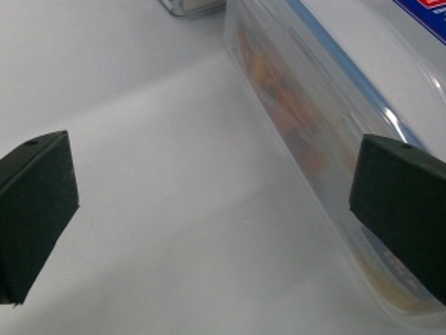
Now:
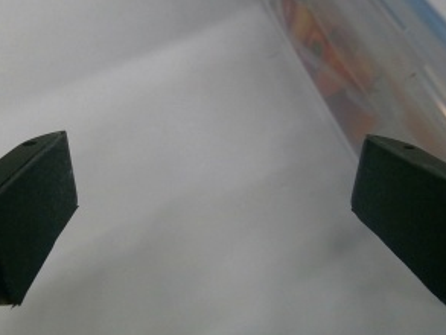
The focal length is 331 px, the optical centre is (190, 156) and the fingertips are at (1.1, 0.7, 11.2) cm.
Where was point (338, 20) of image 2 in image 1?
[284, 69]
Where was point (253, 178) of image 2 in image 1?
[222, 207]
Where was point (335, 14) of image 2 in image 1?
[281, 63]
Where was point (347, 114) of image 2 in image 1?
[301, 150]
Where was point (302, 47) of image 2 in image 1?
[260, 90]
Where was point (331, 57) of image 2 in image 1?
[283, 99]
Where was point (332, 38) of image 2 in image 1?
[281, 84]
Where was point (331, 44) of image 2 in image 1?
[281, 89]
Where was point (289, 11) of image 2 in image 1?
[248, 57]
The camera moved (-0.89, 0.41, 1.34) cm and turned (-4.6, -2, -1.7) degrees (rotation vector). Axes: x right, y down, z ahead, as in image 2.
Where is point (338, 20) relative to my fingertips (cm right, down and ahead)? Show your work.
In image 1: (284, 69)
Lens distortion: small
Corrected for the turn = (284, 69) rotated by (4.6, 2, 1.7) degrees = (302, 42)
Shift in x = 302 − 338 = -36 px
Pixels from centre = 302 − 190 = 112 px
Depth = (focal length × move right − pixels from centre × move ahead) / shift = (331 × (-0.89) − 112 × 1.34) / (-36) = (-294.59 − 150.08) / (-36) = -444.67 / (-36) = 12.4 cm
Right of the camera = (x − centre x) × depth / focal length = (338 − 190) × 12.4 / 331 = 5.5 cm
Down from the camera = (y − centre y) × depth / focal length = (20 − 156) × 12.4 / 331 = -5.1 cm
From the fingertips = (right, down, depth) − fingertips = (5.5, -5.1, 12.4) − (1.1, 0.7, 11.2) = (4.4, -5.8, 1.2) cm
Between the fingers? no
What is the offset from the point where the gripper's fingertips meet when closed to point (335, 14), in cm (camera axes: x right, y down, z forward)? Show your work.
In image 1: (281, 63)
Lens distortion: small
Corrected for the turn = (281, 63) rotated by (4.6, 2, 1.7) degrees = (299, 35)
Shift in x = 299 − 335 = -36 px
Pixels from centre = 299 − 190 = 109 px
Depth = (focal length × move right − pixels from centre × move ahead) / shift = (331 × (-0.89) − 109 × 1.34) / (-36) = (-294.59 − 146.06) / (-36) = -440.65 / (-36) = 12.2 cm
Right of the camera = (x − centre x) × depth / focal length = (335 − 190) × 12.2 / 331 = 5.3 cm
Down from the camera = (y − centre y) × depth / focal length = (14 − 156) × 12.2 / 331 = -5.2 cm
From the fingertips = (right, down, depth) − fingertips = (5.3, -5.2, 12.2) − (1.1, 0.7, 11.2) = (4.2, -5.9, 1.0) cm
Between the fingers? no
